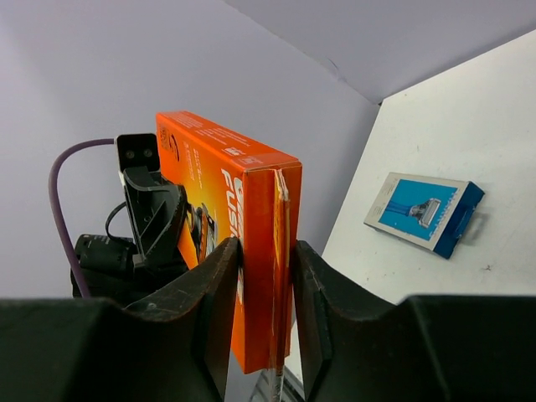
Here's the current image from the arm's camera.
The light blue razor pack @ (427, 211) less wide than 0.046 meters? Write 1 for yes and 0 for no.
0
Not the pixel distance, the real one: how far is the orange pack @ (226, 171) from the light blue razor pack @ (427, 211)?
0.461 meters
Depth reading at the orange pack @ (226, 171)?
0.137 meters
